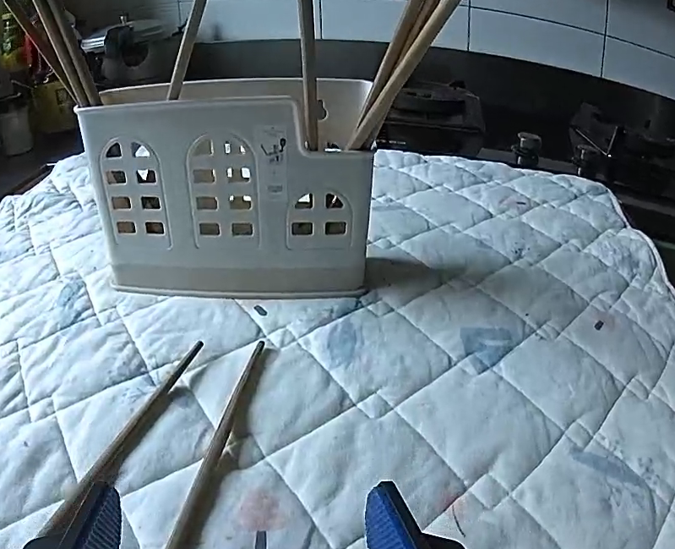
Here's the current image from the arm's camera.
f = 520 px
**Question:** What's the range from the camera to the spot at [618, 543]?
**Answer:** 20.6 cm

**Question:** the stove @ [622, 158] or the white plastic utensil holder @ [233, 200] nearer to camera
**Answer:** the white plastic utensil holder

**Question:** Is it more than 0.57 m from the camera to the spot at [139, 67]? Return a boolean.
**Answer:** true

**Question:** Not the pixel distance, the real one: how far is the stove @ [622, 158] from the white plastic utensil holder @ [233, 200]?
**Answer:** 79.5 cm

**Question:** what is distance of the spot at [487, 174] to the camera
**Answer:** 62.0 cm

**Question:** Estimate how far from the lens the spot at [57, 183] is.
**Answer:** 57.5 cm

